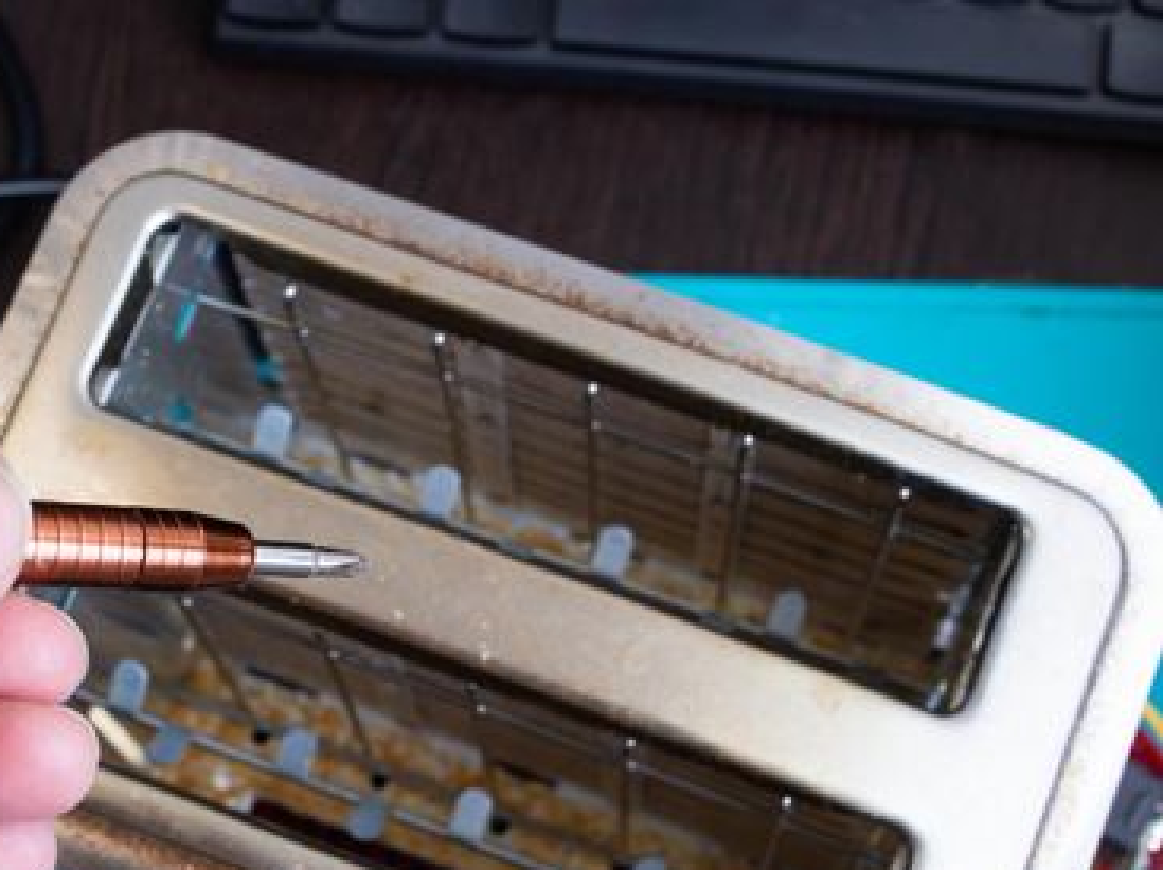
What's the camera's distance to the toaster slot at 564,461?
41.7 cm or so.
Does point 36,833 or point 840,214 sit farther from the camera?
I'd go with point 840,214.
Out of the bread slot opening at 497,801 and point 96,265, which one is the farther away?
The bread slot opening at 497,801 sits farther back.
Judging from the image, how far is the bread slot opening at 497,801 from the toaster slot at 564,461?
5.8 cm or so.
